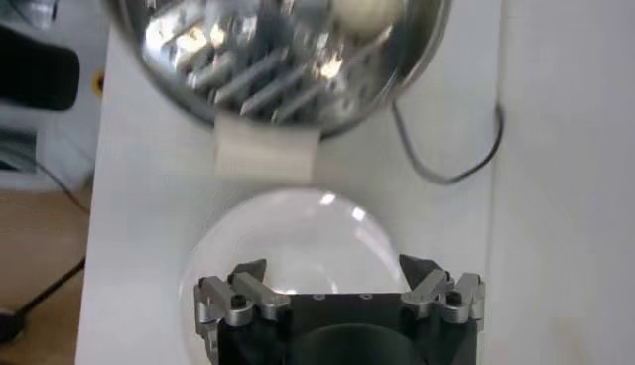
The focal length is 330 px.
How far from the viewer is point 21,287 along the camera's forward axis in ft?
3.504

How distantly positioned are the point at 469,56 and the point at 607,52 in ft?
0.917

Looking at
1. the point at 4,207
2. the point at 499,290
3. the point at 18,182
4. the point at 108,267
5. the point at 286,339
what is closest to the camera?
the point at 286,339

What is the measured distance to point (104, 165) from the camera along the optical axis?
0.423 m

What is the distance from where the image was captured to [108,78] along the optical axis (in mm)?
426

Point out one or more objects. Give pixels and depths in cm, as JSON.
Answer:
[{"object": "steamer", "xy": [267, 59], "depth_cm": 32.0}, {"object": "plate", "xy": [299, 238], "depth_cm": 46.6}]

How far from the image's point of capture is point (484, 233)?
1.749 ft

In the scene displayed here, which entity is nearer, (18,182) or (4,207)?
(18,182)

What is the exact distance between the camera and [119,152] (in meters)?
0.426

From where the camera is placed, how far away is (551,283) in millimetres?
557

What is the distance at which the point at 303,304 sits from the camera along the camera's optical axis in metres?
0.156

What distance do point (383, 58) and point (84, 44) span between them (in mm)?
916

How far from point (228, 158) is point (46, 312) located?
4.331ft

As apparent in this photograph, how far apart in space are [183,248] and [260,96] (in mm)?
244

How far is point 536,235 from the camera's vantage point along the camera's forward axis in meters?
0.552

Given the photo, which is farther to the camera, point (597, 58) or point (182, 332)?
point (597, 58)

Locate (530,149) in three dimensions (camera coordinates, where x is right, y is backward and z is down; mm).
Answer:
(358, -553, -67)

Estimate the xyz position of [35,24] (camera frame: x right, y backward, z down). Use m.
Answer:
(-0.781, -0.889, -0.450)
